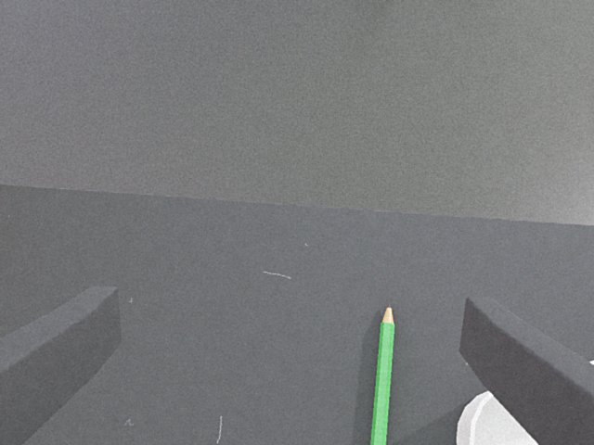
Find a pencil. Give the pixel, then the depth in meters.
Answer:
(382, 380), 0.327 meters

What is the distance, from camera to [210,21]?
1.799 m

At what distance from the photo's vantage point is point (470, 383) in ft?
1.056

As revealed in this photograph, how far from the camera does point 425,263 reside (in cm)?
37.0

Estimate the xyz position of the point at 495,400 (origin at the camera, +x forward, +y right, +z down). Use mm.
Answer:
(310, 148, 133)

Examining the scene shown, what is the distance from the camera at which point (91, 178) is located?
1.545m

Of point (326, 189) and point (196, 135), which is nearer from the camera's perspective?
point (326, 189)

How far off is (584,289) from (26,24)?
262.7 centimetres

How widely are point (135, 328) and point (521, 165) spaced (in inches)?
45.55

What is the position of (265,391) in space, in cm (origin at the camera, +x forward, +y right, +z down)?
(35.2, -2.6, 14.3)

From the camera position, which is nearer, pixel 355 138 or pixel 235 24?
pixel 355 138

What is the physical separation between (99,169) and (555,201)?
4.949ft

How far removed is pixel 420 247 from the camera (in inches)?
14.86

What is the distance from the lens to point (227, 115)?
1534 millimetres

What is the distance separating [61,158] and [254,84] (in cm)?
80.9

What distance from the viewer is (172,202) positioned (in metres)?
0.462

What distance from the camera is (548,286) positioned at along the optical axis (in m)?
0.340

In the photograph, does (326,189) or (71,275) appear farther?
(326,189)
